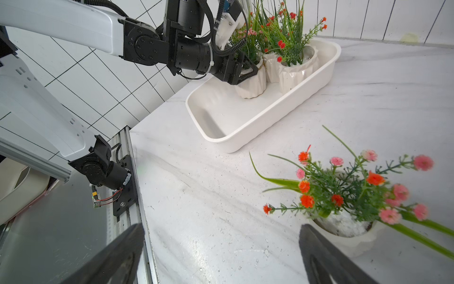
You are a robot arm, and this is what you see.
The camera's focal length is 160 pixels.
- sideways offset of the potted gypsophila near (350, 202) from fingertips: Right 12 centimetres.
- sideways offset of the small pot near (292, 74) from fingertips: Right 16 centimetres.
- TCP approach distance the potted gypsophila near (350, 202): 4 centimetres.
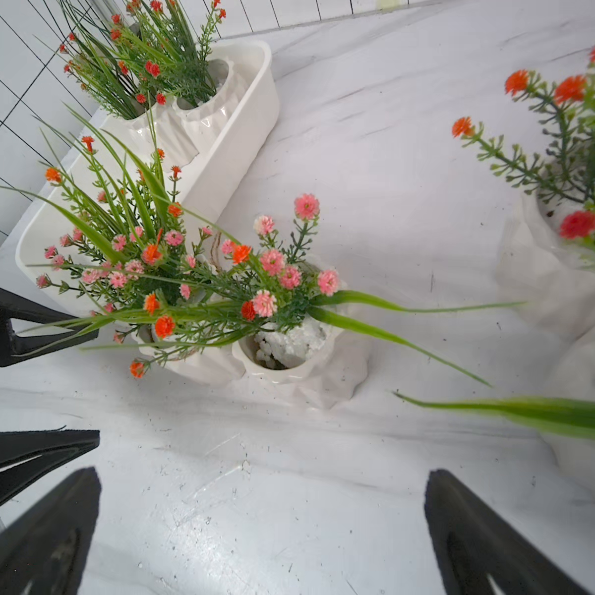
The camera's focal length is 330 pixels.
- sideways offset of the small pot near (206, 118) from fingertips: Left 6 centimetres.
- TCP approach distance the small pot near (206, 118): 35 centimetres.
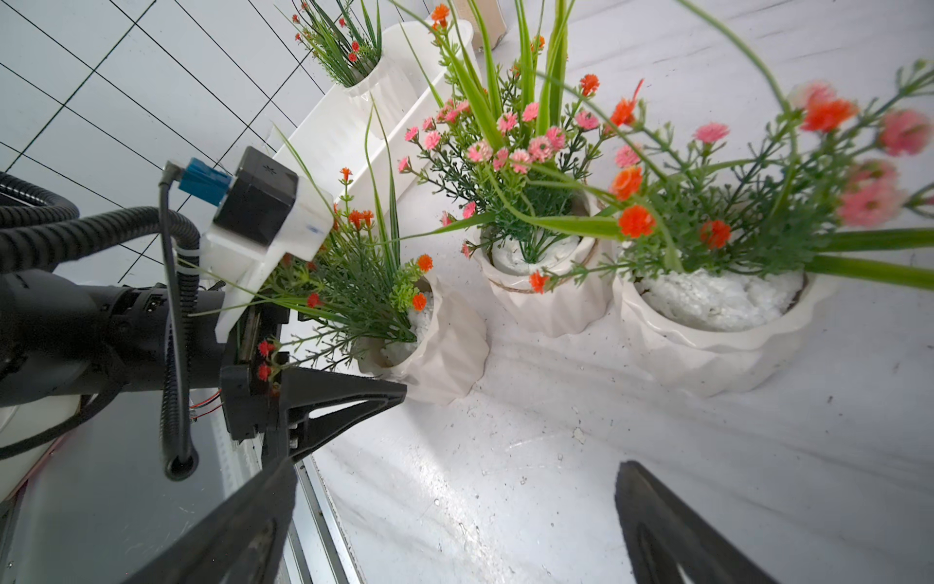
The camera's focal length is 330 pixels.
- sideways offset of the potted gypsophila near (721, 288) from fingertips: Right 13 centimetres.
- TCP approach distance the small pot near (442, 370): 12 centimetres.
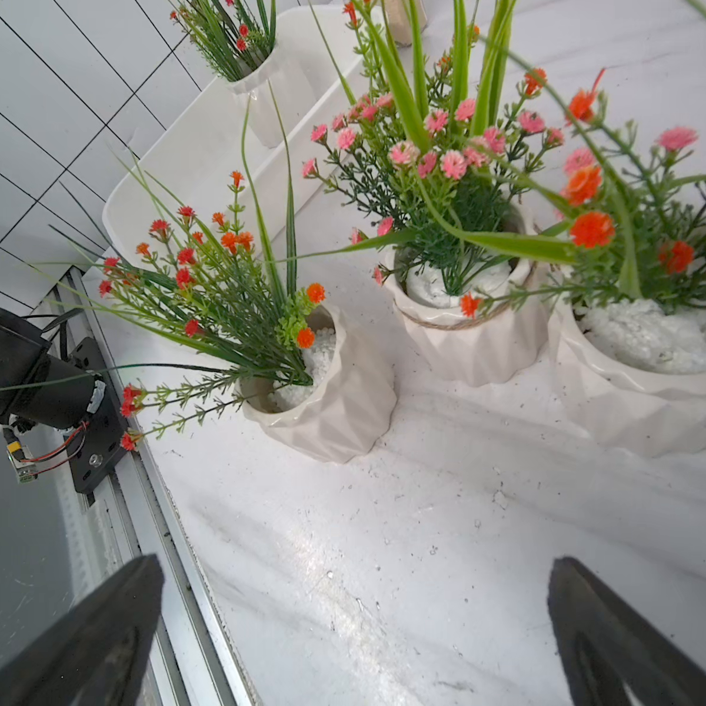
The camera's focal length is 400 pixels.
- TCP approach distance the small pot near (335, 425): 13 centimetres.
